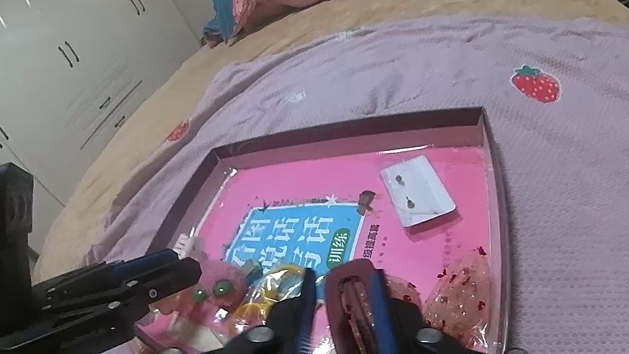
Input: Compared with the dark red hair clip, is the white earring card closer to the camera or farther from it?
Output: farther
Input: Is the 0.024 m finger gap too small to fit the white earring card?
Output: yes
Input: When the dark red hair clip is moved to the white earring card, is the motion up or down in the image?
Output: up
